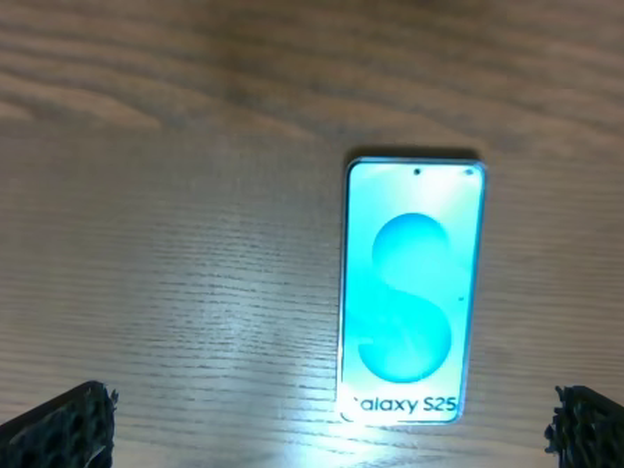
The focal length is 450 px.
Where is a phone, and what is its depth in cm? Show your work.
Location: (414, 213)
Edges: (402, 424), (417, 158)
Span in the image = √((417 − 402)² + (424 − 158)²) = 266 px
Physical span ≈ 14.5 cm
Depth = focal length × physical span ÷ span in the image = 450 × 14.5 ÷ 266 = 24.5 cm
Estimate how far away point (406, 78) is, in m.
0.22
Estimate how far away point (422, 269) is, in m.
0.23
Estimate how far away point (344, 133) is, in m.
0.22
